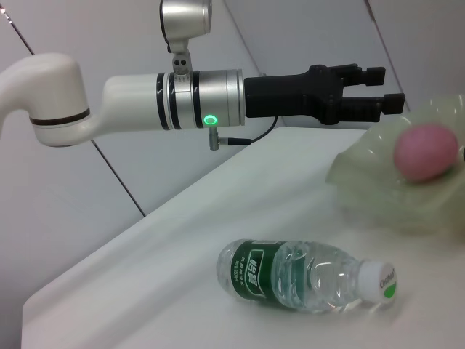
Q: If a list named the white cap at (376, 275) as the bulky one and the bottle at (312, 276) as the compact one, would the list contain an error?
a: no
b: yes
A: b
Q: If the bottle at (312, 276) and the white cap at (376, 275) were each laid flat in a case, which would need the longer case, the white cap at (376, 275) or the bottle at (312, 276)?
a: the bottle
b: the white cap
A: a
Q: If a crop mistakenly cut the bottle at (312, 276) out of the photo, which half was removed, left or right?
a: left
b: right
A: b
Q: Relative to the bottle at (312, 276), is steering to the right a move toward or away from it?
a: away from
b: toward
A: b
